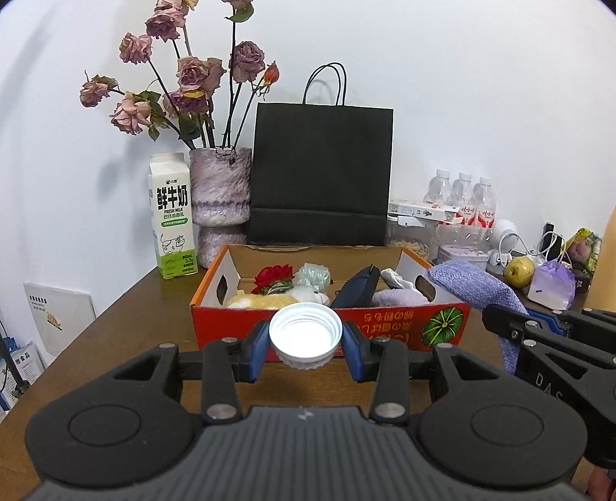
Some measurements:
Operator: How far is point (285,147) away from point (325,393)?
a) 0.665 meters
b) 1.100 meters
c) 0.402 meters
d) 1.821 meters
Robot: c
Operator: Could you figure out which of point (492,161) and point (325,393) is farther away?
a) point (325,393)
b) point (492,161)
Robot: b
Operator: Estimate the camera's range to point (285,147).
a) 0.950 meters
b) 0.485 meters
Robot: b
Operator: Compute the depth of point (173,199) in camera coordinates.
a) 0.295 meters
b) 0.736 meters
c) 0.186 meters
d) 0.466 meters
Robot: d
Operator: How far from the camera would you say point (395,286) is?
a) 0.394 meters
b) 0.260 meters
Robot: a
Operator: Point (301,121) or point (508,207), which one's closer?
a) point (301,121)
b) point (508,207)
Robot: a
